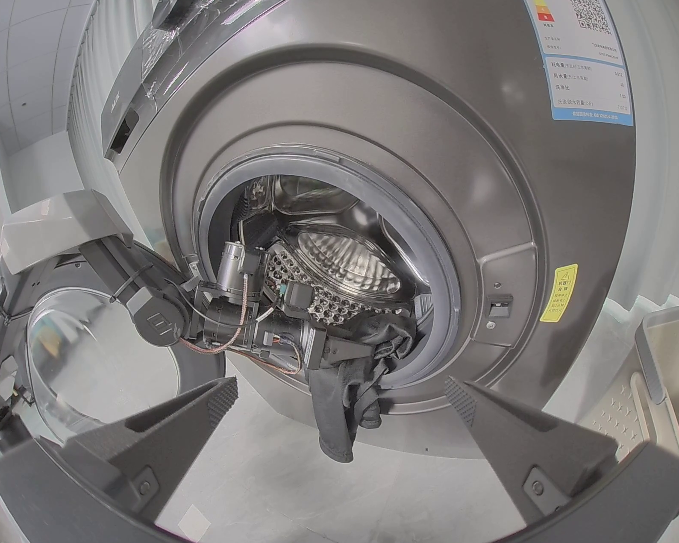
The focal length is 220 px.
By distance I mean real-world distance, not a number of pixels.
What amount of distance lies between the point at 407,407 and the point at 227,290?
0.294 m

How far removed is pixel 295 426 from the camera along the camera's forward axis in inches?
21.17

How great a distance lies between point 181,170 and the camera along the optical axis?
0.203 metres

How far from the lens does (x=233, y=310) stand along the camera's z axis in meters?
0.229

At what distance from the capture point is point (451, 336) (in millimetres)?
187

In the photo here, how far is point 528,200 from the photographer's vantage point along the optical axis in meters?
0.107

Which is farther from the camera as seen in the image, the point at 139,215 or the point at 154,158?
the point at 139,215

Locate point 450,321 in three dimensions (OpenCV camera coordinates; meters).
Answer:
(0.097, 0.044, 0.180)

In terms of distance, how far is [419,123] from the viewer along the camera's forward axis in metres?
0.112

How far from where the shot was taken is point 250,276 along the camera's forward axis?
0.747ft

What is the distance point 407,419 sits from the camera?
12.08 inches

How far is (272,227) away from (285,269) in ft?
0.368

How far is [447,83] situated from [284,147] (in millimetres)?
118

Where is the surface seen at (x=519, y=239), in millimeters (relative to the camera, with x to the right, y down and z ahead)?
(122, -22, 124)

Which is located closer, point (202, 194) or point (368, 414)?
point (202, 194)

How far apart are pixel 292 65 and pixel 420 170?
0.111 metres

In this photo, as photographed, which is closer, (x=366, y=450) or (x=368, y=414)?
(x=368, y=414)
